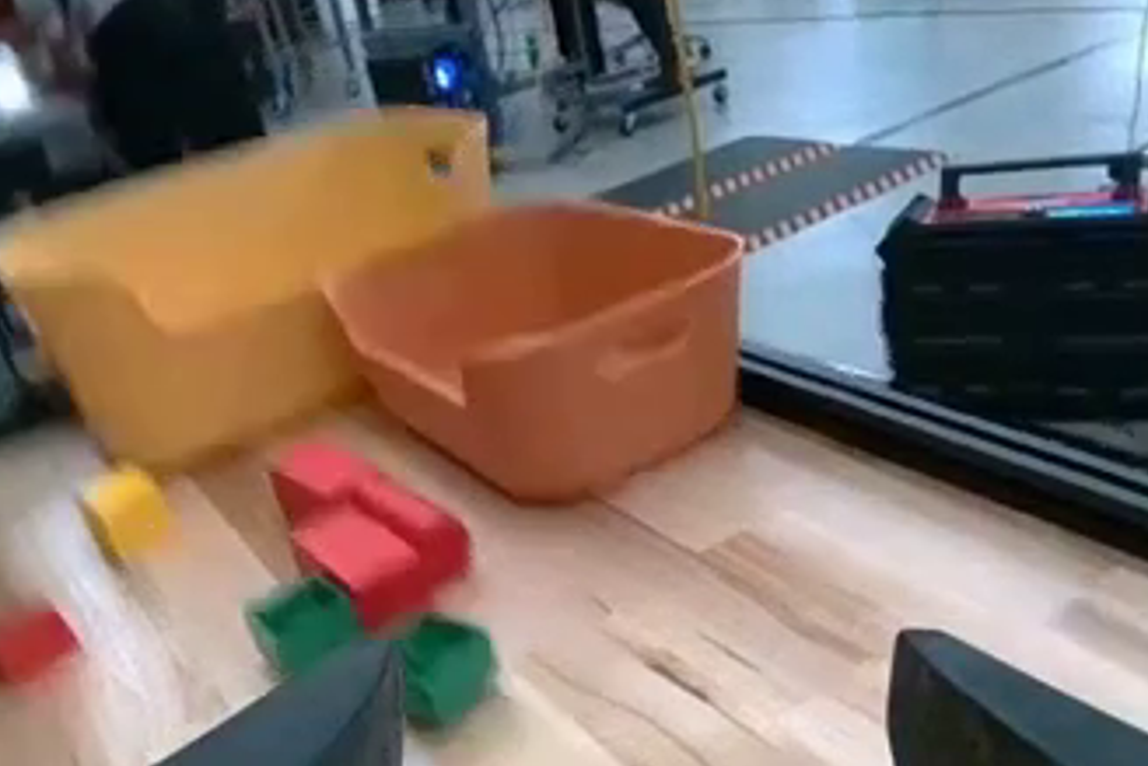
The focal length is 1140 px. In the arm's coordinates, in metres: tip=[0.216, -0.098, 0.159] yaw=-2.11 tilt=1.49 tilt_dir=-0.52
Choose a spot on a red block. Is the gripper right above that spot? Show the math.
Red block: at (22, 645)
Where the gripper would land: below the picture
Error right in the picture: about -0.256 m
Error up in the picture: about 0.292 m
Picture right, in the arm's axes = (cos(yaw), sin(yaw)) = (cos(-2.11), sin(-2.11)) = (-0.513, -0.858)
Picture up, in the arm's axes = (-sin(yaw), cos(yaw)) = (0.858, -0.513)
Move = error right * picture right + error up * picture up = -0.256 * (-0.513, -0.858) + 0.292 * (0.858, -0.513) = (0.382, 0.070) m
Target = tip + move = (0.216, -0.098) + (0.382, 0.070) = (0.598, -0.028) m
Length of the move = sqrt(0.382^2 + 0.070^2) = 0.388 m
Lined up (within 0.02 m)? 0.388 >= 0.02, so no
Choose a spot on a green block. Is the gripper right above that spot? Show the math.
Green block: at (302, 620)
Where the gripper would land: below the picture
Error right in the picture: about -0.131 m
Error up in the picture: about 0.260 m
Picture right, in the arm's axes = (cos(yaw), sin(yaw)) = (cos(-2.11), sin(-2.11)) = (-0.513, -0.858)
Picture up, in the arm's axes = (-sin(yaw), cos(yaw)) = (0.858, -0.513)
Move = error right * picture right + error up * picture up = -0.131 * (-0.513, -0.858) + 0.260 * (0.858, -0.513) = (0.290, -0.021) m
Target = tip + move = (0.216, -0.098) + (0.290, -0.021) = (0.506, -0.119) m
Length of the move = sqrt(0.290^2 + (-0.021)^2) = 0.291 m
Lined up (within 0.02 m)? 0.291 >= 0.02, so no
